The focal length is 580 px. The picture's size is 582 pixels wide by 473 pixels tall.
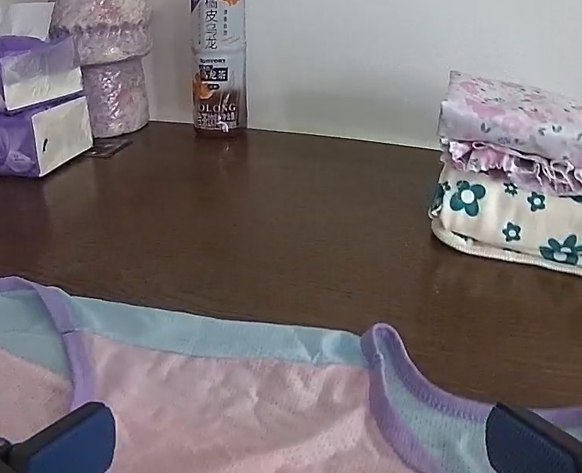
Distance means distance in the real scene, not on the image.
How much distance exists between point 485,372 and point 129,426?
192 millimetres

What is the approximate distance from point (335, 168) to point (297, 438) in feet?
1.199

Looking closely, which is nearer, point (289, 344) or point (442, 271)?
point (289, 344)

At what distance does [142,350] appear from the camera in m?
0.321

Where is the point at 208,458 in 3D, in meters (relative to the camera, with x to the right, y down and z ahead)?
(-0.037, 0.099, 0.248)

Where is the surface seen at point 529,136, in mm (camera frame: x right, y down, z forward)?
(170, -73, 390)

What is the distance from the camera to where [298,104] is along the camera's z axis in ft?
2.276

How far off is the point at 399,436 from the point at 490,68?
0.472 m

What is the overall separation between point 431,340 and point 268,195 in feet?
0.776

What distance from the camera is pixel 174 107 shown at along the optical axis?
0.745 metres

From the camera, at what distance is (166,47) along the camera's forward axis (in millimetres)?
714

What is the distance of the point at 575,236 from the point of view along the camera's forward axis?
0.395m

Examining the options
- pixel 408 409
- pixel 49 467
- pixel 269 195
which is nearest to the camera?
pixel 49 467

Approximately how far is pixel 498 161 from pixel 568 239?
7.8 centimetres

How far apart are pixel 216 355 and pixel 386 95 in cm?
43.2

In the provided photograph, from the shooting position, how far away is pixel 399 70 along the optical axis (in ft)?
2.082

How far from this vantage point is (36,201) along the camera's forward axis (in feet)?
1.699

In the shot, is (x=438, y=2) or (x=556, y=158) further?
(x=438, y=2)

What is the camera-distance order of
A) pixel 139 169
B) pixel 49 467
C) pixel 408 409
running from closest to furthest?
pixel 49 467 < pixel 408 409 < pixel 139 169

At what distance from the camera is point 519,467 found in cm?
10.5

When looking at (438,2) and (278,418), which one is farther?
(438,2)

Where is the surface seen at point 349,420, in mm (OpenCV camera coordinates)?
(28, 88, 269)

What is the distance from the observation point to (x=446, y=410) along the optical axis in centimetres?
27.2
